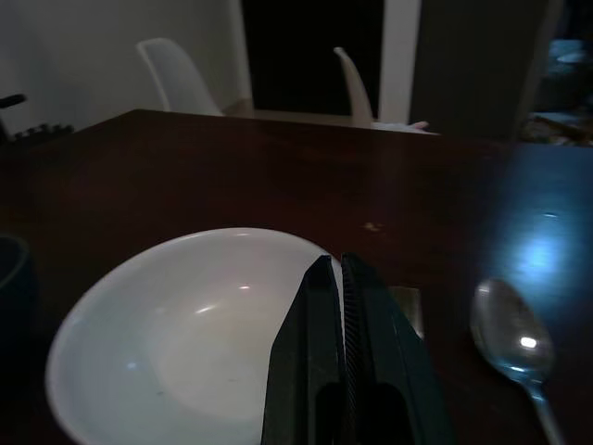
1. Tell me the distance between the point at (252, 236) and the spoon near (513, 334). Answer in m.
0.184 metres.
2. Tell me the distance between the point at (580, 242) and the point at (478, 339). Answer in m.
0.181 metres.
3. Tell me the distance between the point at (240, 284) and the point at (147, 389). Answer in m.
0.092 metres.
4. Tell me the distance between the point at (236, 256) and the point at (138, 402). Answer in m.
0.114 metres.
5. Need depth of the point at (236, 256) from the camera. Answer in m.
0.284 metres.
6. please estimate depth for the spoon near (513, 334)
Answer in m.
0.230 metres.
